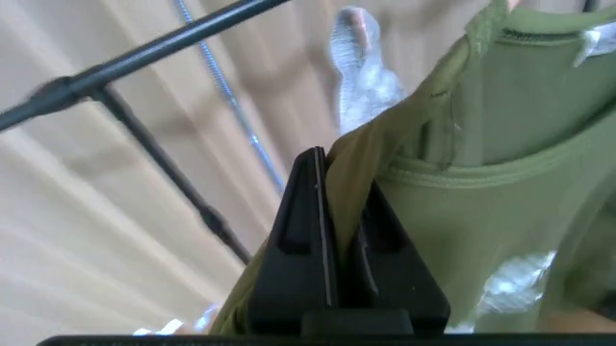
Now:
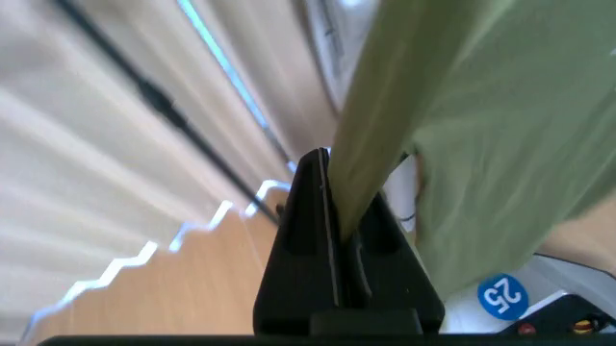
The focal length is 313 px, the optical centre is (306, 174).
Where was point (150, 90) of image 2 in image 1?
[208, 214]
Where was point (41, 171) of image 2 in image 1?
[99, 248]
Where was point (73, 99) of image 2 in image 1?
[140, 194]
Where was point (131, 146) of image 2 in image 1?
[177, 233]
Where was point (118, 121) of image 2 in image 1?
[171, 212]
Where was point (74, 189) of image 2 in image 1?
[120, 265]
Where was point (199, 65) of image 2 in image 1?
[248, 174]
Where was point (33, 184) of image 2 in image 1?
[89, 258]
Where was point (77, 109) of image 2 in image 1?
[141, 201]
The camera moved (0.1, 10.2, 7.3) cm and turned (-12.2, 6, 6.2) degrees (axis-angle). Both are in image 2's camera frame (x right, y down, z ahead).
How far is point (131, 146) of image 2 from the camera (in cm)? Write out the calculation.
In image 1: (177, 233)
Lens distortion: small
Without the rotation = (177, 233) rotated by (12.2, -6, -6.2) degrees = (144, 183)
Shift in y = 183 - 146 = 37 px
Pixels from centre = 183 - 174 = 9 px
Depth = (focal length × move down - pixels from centre × move ahead) / shift = (313 × 10.2 - 9 × 7.3) / 37 = (3192.6 - 65.7) / 37 = 3126.9 / 37 = 84.5 cm
